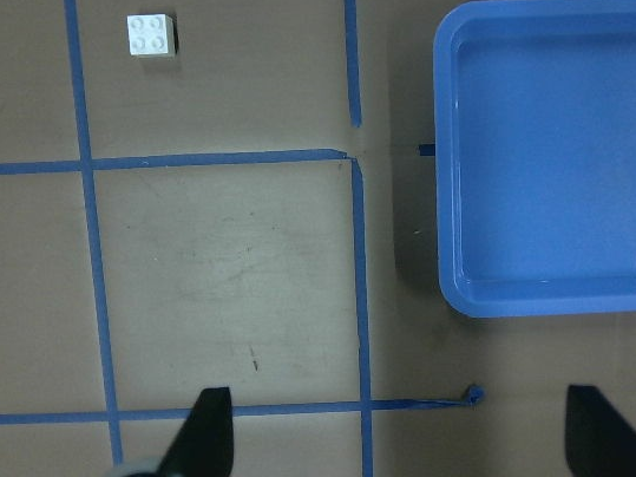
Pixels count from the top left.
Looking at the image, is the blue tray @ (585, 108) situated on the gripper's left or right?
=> right
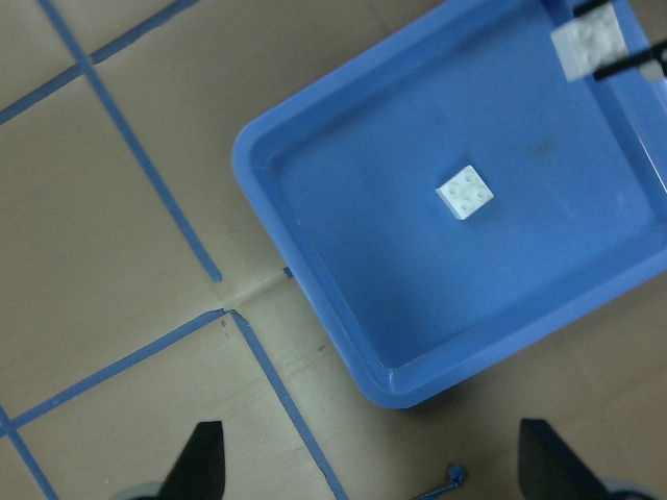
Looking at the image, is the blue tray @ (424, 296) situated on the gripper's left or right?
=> right
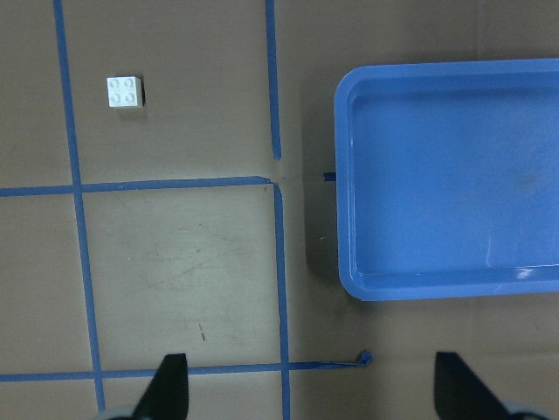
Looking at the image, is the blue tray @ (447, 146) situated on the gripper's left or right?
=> right
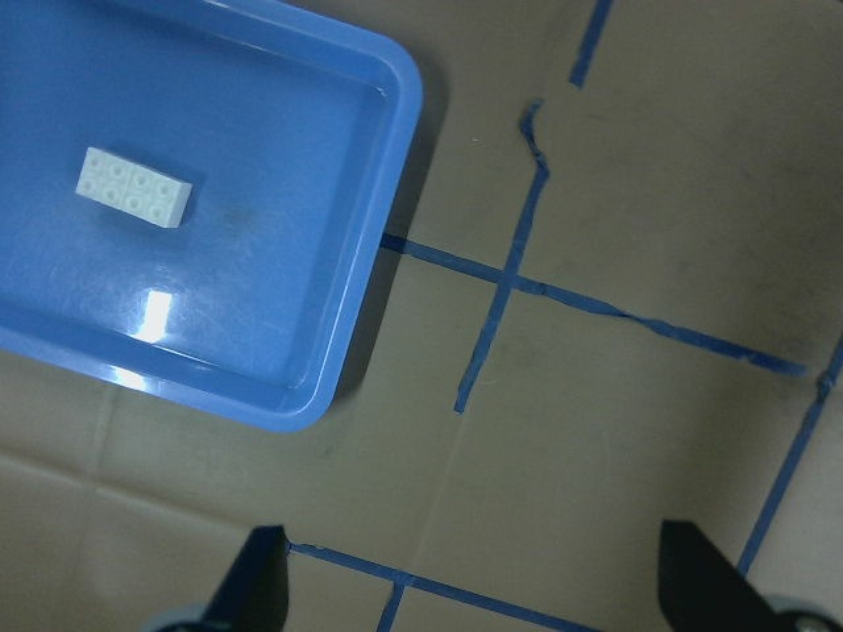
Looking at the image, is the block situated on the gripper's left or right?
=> left
